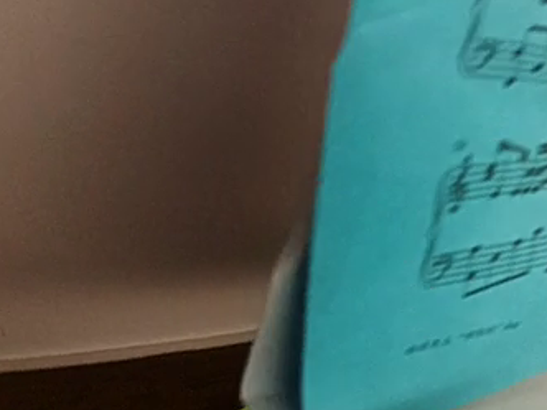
### What's the camera depth reading for point [361, 400], in inches? Just the number.
4.2

### camera to point [126, 61] distance pls
[inches] Just the number.
20.7

### Could you tell me how far apart point [516, 185] and point [536, 321] really are, in inches? Just the number.
1.6

### How far off is point [234, 37] from whoever took this picture, in inches? Just the number.
21.8

### the depth at point [264, 358], in inches? Just the number.
4.2

